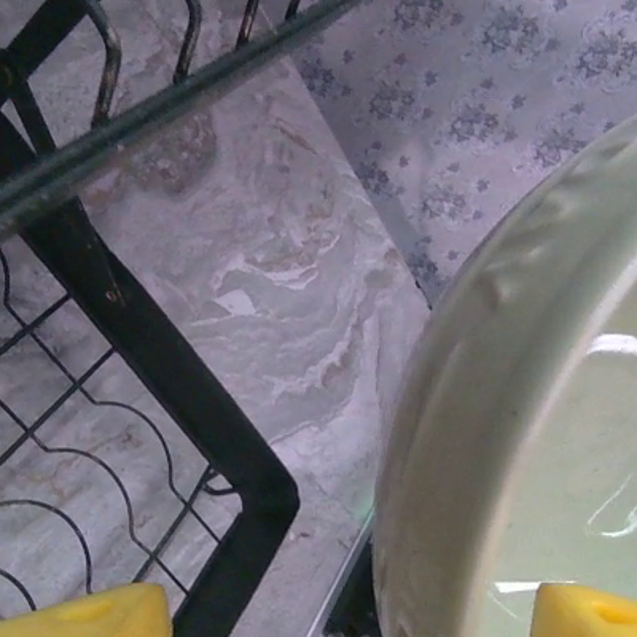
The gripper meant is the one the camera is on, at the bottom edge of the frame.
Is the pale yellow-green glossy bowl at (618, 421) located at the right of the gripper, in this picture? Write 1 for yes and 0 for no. 1
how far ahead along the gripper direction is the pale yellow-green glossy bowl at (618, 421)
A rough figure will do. 0.04 metres or so.
